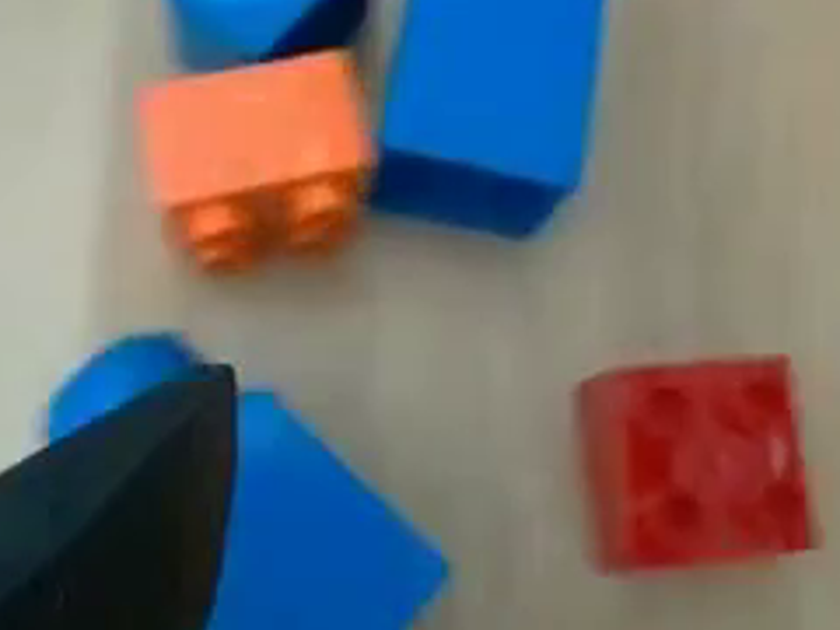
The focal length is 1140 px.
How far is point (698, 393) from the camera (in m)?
0.179
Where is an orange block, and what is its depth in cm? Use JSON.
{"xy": [257, 138], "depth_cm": 16.8}
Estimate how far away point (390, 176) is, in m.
0.185
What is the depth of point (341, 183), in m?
0.174
